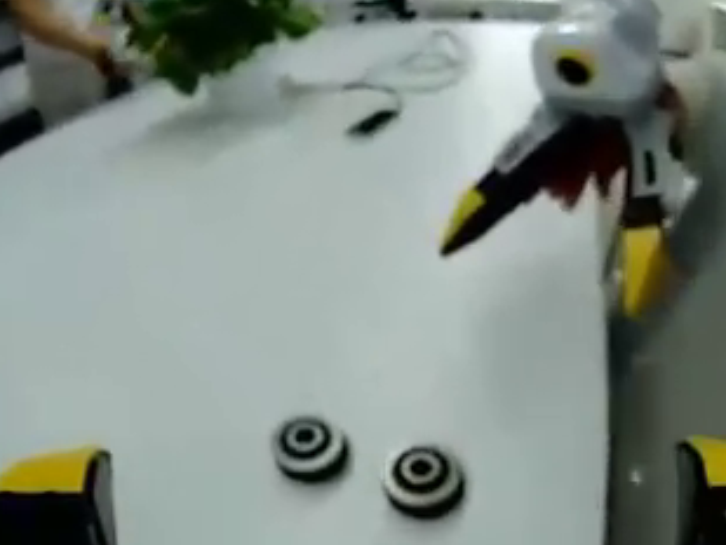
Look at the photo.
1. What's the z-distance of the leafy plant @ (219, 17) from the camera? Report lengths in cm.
Estimated at 73.7 centimeters.
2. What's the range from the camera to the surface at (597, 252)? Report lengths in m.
0.421 meters, roughly.
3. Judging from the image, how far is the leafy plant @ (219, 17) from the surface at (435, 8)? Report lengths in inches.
Around 121.8 inches.
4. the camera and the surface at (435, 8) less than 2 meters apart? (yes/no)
No
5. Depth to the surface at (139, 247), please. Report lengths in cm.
It's 50.9 centimeters away.
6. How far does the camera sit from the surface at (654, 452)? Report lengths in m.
About 0.266 meters from the camera.
